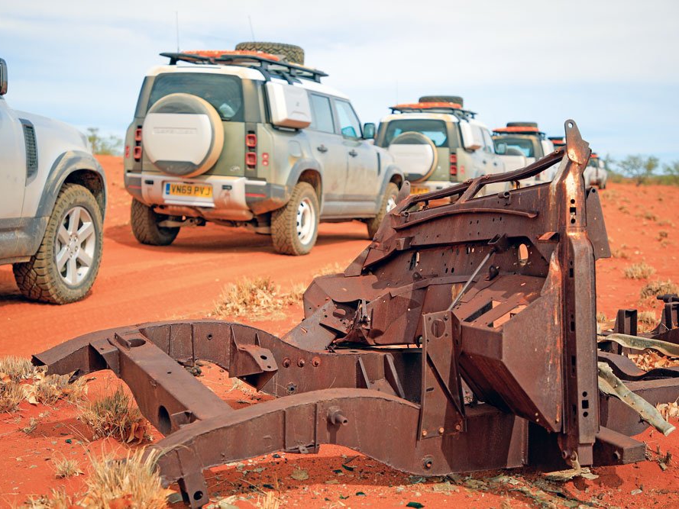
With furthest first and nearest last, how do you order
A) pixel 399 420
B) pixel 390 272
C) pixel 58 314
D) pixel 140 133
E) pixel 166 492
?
pixel 140 133, pixel 58 314, pixel 390 272, pixel 399 420, pixel 166 492

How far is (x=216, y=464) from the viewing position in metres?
2.52

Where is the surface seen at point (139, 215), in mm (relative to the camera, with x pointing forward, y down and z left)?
(12056, -602, 3092)

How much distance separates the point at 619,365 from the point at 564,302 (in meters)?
1.41

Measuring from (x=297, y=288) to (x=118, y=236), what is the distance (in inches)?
290

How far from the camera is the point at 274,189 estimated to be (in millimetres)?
10722

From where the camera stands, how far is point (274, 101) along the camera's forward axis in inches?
421

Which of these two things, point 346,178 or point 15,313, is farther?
point 346,178

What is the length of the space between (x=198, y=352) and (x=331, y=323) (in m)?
0.93

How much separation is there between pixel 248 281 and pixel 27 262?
2.03 metres

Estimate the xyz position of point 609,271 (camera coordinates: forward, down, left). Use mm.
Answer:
(11287, 241, -3876)

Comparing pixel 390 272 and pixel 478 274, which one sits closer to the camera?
pixel 478 274

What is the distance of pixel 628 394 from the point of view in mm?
3265

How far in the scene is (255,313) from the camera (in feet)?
23.2

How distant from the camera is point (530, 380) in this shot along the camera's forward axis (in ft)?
9.37

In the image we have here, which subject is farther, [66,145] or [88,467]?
[66,145]

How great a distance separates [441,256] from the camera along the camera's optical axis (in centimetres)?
414

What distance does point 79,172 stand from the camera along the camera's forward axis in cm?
774

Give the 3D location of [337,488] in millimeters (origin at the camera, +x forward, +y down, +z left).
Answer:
(3280, 979, 6)

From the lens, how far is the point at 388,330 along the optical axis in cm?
418

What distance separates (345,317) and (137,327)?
1291mm

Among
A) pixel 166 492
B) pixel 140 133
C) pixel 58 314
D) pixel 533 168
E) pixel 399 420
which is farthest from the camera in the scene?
pixel 140 133

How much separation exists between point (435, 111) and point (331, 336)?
48.7 feet
